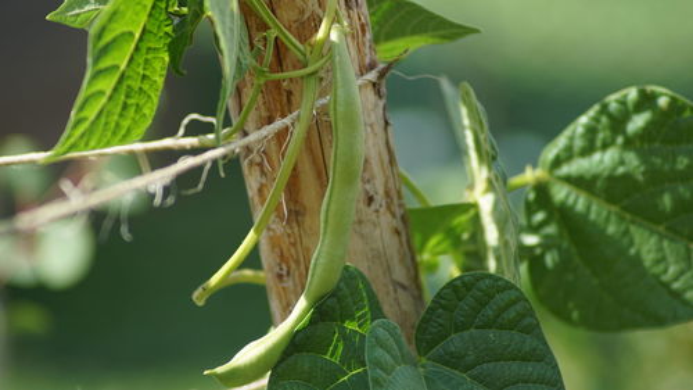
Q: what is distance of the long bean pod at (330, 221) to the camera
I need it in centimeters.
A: 45.1
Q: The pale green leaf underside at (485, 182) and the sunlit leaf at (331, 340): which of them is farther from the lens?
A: pale green leaf underside
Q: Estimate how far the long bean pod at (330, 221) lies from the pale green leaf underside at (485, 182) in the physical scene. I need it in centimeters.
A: 10.2
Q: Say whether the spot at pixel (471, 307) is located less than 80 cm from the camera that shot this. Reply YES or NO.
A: YES
